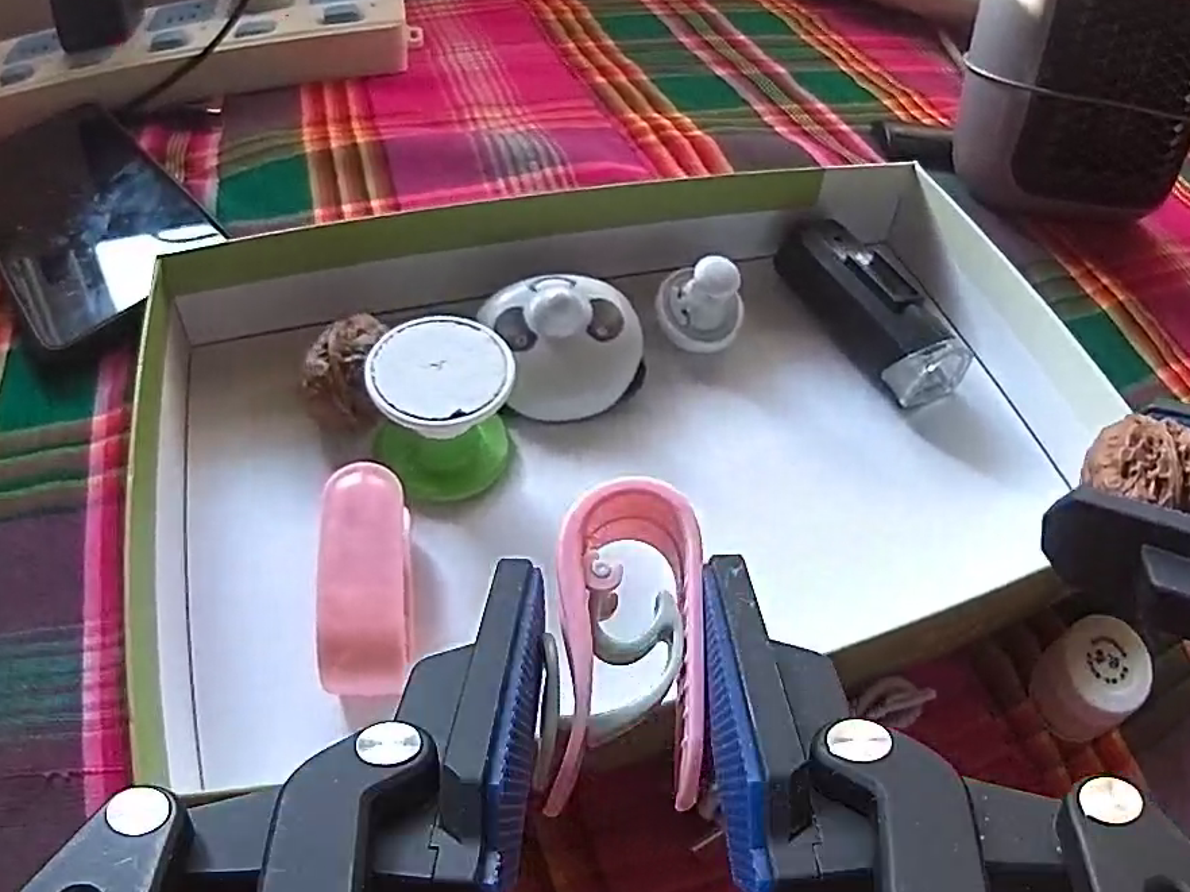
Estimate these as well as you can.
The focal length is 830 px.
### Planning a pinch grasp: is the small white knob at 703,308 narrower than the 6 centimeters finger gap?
yep

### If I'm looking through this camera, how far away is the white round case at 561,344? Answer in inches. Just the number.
8.4

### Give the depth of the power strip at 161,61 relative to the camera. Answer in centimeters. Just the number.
31.1

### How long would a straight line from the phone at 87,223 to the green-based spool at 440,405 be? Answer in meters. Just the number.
0.175

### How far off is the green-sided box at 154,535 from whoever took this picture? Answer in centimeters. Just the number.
15.6

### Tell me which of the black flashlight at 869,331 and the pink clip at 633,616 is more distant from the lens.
black flashlight

